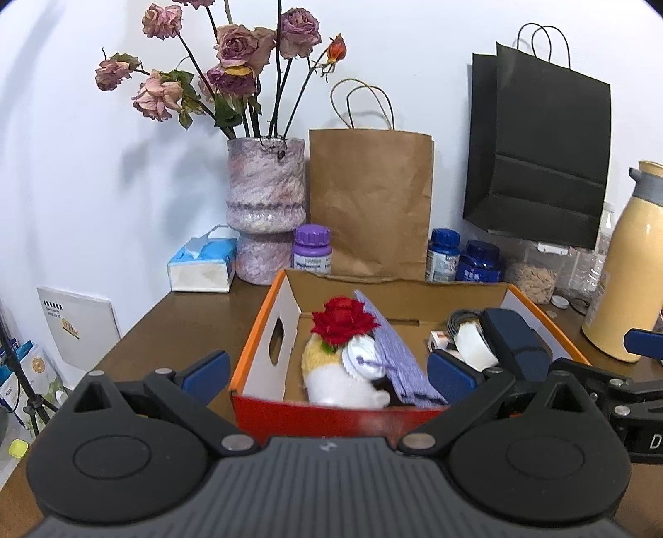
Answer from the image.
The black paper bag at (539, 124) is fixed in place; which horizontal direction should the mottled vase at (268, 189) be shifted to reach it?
right
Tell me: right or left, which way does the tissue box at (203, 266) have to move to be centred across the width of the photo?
right
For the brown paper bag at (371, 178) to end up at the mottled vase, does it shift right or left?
left
